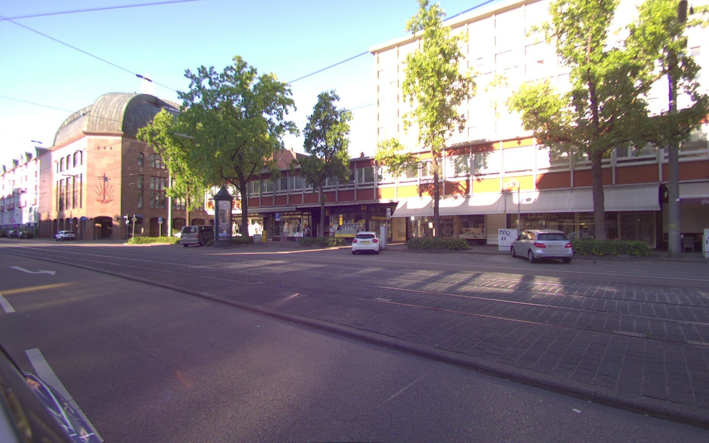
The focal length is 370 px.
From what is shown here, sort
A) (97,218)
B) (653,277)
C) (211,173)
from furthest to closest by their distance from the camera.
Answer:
1. (97,218)
2. (211,173)
3. (653,277)

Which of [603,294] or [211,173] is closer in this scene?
[603,294]

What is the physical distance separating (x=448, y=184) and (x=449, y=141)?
15.3 ft

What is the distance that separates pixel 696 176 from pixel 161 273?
27.2m

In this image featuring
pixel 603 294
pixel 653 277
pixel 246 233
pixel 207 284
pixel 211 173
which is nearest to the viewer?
pixel 603 294

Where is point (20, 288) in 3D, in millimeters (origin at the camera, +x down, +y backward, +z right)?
(1673, -9335, -8320)

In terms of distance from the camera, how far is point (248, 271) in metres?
12.2

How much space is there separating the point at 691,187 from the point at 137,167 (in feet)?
219

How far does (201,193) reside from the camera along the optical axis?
52.9m

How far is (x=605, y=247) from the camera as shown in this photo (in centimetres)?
1855

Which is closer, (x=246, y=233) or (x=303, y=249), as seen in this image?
(x=303, y=249)

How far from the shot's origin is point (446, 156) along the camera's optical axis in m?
29.8

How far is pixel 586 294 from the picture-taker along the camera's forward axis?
769cm

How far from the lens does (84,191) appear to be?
57277mm

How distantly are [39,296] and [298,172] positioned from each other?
32.2 meters

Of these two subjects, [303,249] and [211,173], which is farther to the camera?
[211,173]

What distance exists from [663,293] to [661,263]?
1124cm

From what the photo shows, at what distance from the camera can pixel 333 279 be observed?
10.0 meters

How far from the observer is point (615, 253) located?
59.7 ft

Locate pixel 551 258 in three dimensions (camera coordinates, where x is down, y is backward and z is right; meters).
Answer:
(1.74, -17.04, 9.38)

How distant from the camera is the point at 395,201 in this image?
108 ft

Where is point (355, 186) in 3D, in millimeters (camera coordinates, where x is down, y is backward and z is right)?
(-3089, -35205, 609)

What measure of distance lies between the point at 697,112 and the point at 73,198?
75785 mm
